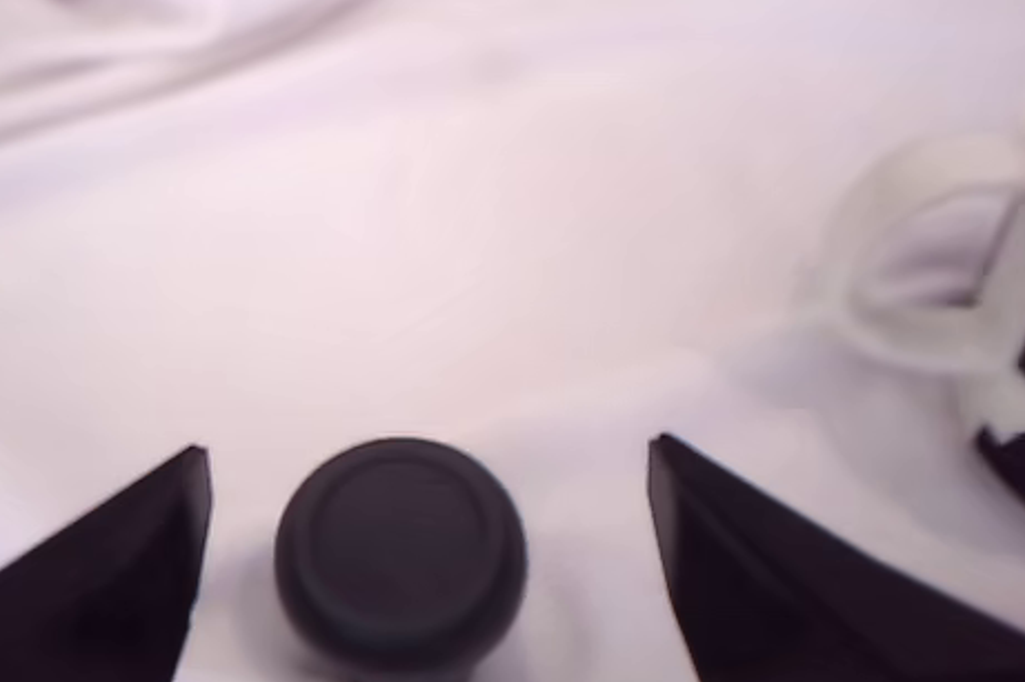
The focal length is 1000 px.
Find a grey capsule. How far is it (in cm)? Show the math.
Pixel: (401, 569)
Opposite edges: (314, 473), (492, 650)
Size in the image = sqrt((492 - 314)**2 + (650 - 473)**2) = 251 px
Real size ~ 3.6 cm
Depth = focal length * real size / size in the image = 1000 * 3.6 / 251 = 14.3 cm
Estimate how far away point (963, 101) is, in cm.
25.5
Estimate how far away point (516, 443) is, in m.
0.193
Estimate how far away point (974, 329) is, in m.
0.174
